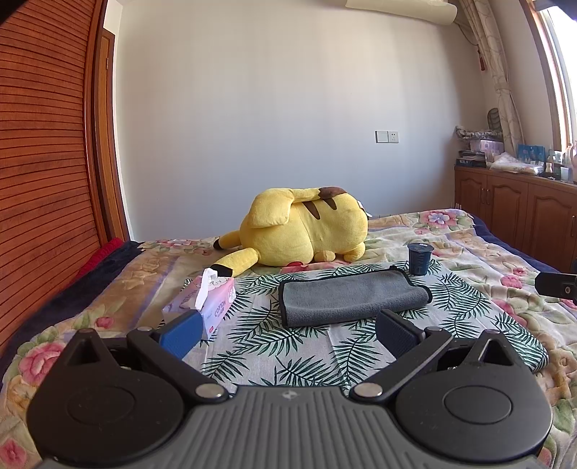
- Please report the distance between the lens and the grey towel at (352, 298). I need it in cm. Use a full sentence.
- The camera is separated from the grey towel at (352, 298) by 53 cm.
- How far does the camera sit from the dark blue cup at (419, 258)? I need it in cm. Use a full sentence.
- From the lens, the dark blue cup at (419, 258) is about 59 cm away.
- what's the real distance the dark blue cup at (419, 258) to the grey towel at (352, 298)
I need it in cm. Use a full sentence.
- The Euclidean distance from the dark blue cup at (419, 258) to the grey towel at (352, 298) measures 21 cm.
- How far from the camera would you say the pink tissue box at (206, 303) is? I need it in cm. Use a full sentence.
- The estimated depth of the pink tissue box at (206, 303) from the camera is 45 cm.
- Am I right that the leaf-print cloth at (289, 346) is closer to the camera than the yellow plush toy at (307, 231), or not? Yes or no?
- Yes
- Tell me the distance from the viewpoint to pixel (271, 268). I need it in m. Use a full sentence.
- Pixel (271, 268) lies at roughly 0.75 m from the camera.
